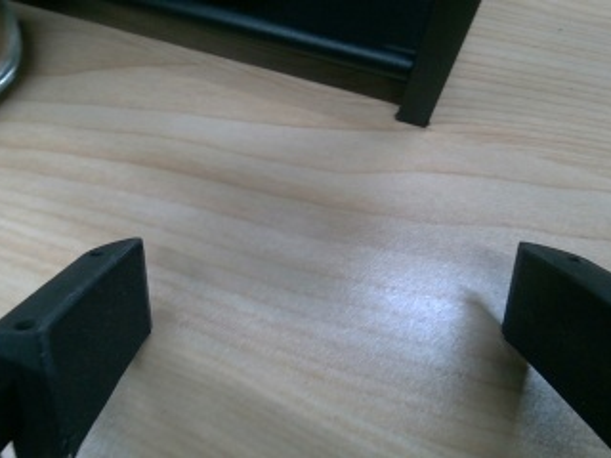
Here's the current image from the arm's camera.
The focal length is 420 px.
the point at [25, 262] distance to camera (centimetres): 8.0
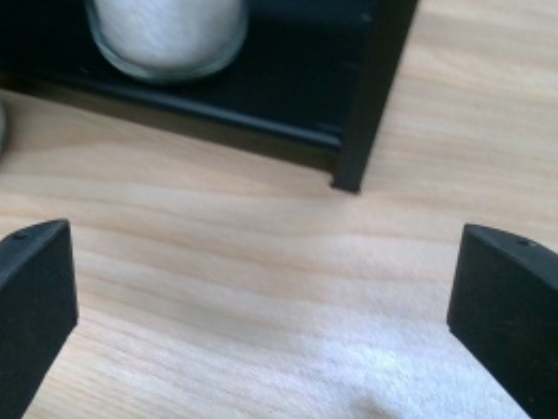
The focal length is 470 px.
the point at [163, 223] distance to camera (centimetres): 15.9
